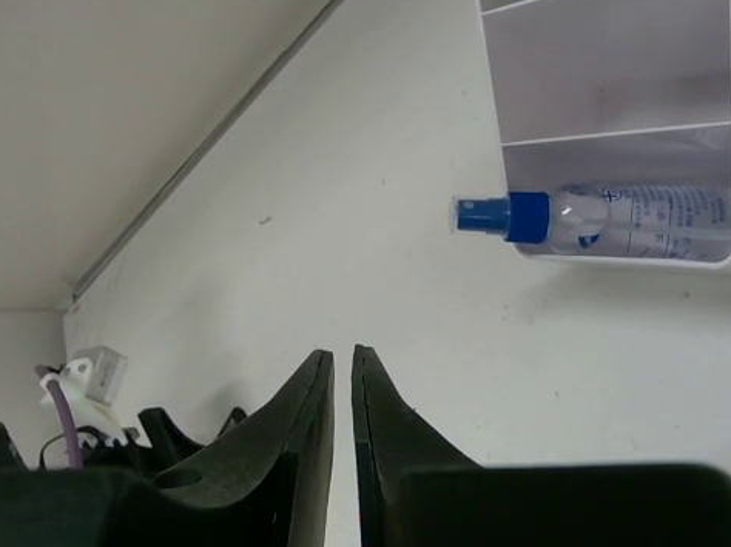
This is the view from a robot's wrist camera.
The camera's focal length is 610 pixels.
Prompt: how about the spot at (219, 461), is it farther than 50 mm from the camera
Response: yes

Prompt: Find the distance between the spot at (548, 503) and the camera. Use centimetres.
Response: ~3.2 cm

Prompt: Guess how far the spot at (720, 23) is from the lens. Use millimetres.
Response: ~230 mm

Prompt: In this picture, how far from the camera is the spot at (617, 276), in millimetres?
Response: ~320 mm

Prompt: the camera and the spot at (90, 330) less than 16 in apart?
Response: no

